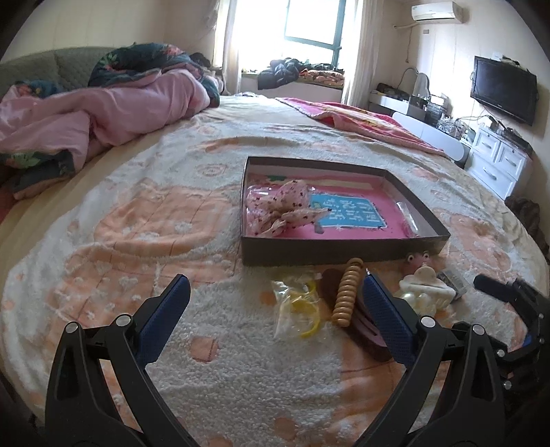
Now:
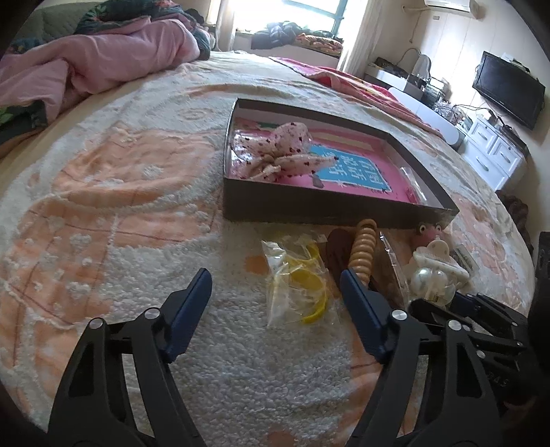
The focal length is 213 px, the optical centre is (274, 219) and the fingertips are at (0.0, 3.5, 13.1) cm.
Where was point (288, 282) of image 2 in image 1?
[289, 308]
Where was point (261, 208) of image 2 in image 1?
[270, 256]
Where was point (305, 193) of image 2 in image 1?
[305, 243]
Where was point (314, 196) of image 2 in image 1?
[312, 244]
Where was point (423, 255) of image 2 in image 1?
[408, 282]
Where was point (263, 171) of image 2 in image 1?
[272, 226]
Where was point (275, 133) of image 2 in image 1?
[281, 189]
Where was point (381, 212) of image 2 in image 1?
[372, 249]
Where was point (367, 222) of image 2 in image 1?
[354, 261]
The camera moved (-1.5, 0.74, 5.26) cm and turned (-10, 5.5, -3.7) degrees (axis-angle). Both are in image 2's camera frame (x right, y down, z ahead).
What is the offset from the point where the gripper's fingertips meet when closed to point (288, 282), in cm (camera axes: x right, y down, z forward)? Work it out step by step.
Same point in image 1: (289, 308)
Lens distortion: small
With the camera's turn undone = (289, 308) rotated by (10, -5.5, 3.7) degrees = (264, 267)
Disparity in x = 264 - 288 = -24 px
Pixels from centre = 264 - 274 = -10 px
Depth = (focal length * move right - pixels from centre * move ahead) / disparity = (213 * (-1.5) - (-10) * 5.26) / (-24) = (-319.5 - (-52.6)) / (-24) = -266.9 / (-24) = 11.1 cm
Right of the camera = (x - centre x) * depth / focal length = (288 - 274) * 11.1 / 213 = 0.7 cm
Down from the camera = (y - centre y) * depth / focal length = (282 - 219) * 11.1 / 213 = 3.3 cm
Offset = (right, down, depth) - fingertips = (0.7, 3.3, 11.1) - (0.0, 3.5, 13.1) = (0.7, -0.2, -2.0) cm
Would the fingertips close on that exact spot? yes
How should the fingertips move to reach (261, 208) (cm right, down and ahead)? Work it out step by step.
Same point in image 1: (270, 256)
Lens distortion: too large to triangulate
Estimated depth ~ 16.2 cm
Right of the camera = (x - centre x) * depth / focal length = (261 - 274) * 16.2 / 213 = -1.0 cm
Down from the camera = (y - centre y) * depth / focal length = (208 - 219) * 16.2 / 213 = -0.8 cm
Offset = (right, down, depth) - fingertips = (-1.0, -0.8, 16.2) - (0.0, 3.5, 13.1) = (-1.0, -4.3, 3.1) cm
Would the fingertips close on that exact spot? no
